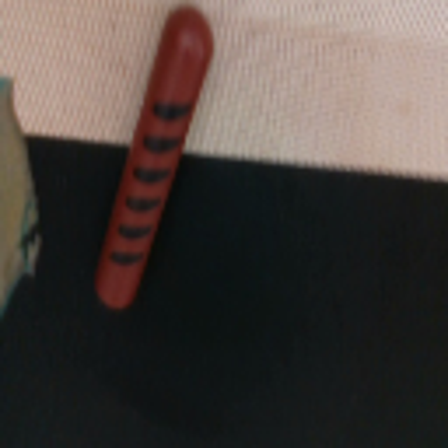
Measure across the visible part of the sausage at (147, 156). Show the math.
Real span ≈ 1.9 cm
Opposite edges: (130, 151), (177, 165)
Span in the image = √((177 − 130)² + (165 − 151)²) = 49 px
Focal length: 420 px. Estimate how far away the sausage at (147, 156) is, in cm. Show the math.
Depth = focal length × real span ÷ span in the image = 420 × 1.9 ÷ 49 = 16.3 cm
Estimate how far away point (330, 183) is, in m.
0.20
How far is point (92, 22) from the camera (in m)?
0.17
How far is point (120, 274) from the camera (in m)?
0.19
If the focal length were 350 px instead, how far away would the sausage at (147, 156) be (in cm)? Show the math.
Depth = focal length × real span ÷ span in the image = 350 × 1.9 ÷ 49 = 13.6 cm
